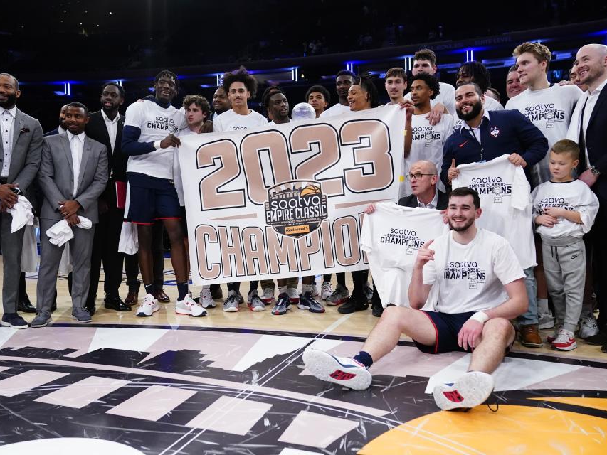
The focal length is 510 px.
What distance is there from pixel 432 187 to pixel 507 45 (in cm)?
1118

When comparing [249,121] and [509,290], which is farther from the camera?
[249,121]

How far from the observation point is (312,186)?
4.19 metres

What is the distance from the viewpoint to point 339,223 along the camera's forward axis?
13.6 ft

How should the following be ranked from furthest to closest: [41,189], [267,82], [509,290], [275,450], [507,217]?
[267,82], [41,189], [507,217], [509,290], [275,450]

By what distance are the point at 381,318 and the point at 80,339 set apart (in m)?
2.12

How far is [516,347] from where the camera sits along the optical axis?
3.22m

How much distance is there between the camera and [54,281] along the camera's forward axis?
13.0ft

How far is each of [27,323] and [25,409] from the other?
5.88 feet

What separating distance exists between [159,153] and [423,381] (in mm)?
2835

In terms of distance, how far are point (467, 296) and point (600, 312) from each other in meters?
1.29

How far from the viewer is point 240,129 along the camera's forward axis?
4.35 metres

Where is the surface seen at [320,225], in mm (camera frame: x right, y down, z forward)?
(139, -21, 4168)

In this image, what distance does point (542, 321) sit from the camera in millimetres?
3577

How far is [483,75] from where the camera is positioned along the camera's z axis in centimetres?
432

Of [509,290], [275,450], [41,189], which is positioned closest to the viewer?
[275,450]

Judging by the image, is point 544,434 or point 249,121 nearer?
point 544,434

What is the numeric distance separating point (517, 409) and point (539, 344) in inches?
43.1

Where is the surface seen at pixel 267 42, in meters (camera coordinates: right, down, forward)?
(-1.29, -6.57, 17.94)

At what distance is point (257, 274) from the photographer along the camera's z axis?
166 inches

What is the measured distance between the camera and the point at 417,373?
271 centimetres

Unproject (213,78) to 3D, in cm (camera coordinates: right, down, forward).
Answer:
(-308, -508, 1722)

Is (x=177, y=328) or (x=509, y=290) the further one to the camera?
(x=177, y=328)
